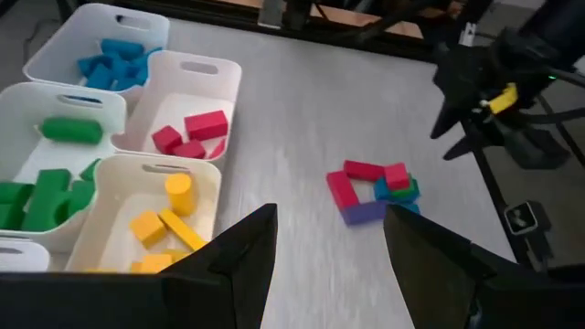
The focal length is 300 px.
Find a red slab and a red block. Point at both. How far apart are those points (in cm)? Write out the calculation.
Red slab: at (338, 179), depth ≈ 45.3 cm
Red block: at (206, 124), depth ≈ 44.6 cm
Offset across the image ≈ 21.7 cm
Depth offset = 45.3 - 44.6 = 0.7 cm
Total distance = sqrt(offset across the image^2 + depth offset^2) = sqrt(21.7^2 + 0.7^2) = 21.7 cm
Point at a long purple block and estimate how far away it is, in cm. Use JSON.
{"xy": [364, 213], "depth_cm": 43.0}
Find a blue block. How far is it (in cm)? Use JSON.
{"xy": [129, 49], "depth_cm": 51.7}
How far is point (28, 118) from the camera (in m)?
0.389
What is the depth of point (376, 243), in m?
0.424
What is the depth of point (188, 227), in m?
0.385
